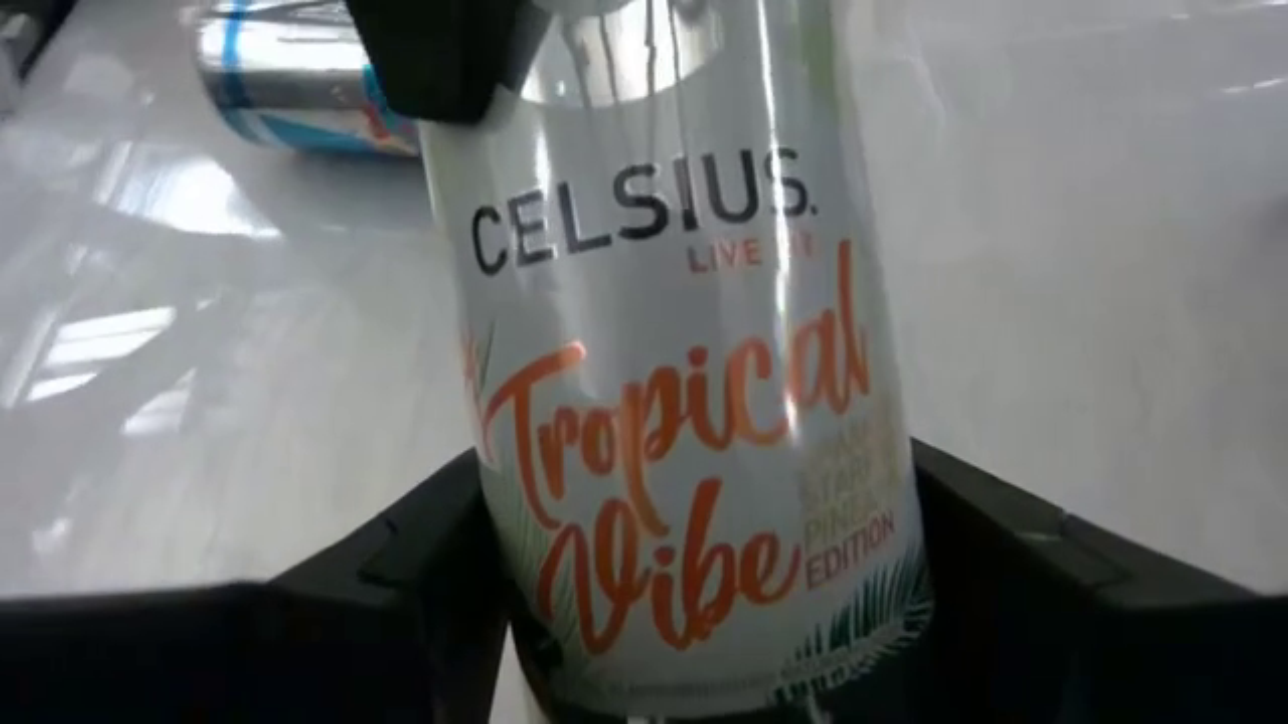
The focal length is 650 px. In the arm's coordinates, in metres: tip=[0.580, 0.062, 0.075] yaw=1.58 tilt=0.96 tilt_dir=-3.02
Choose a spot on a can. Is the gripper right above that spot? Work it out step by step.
Can: at (651, 190)
Where the gripper would land: (703, 469)
Error right in the picture ≈ 0.000 m
Error up in the picture ≈ 0.002 m
Picture right, in the arm's axes = (cos(yaw), sin(yaw)) = (cos(1.58), sin(1.58)) = (-0.009, 1.000)
Picture up, in the arm's axes = (-sin(yaw), cos(yaw)) = (-1.000, -0.009)
Move = error right × picture right + error up × picture up = 0.000 × (-0.009, 1.000) + 0.002 × (-1.000, -0.009) = (-0.002, 0.000) m
Target = tip + move = (0.580, 0.062) + (-0.002, 0.000) = (0.578, 0.062) m
Distance to move = √((-0.002)² + 0.000²) = 0.002 m
Lined up (within 0.02 m)? 0.002 < 0.02, so yes
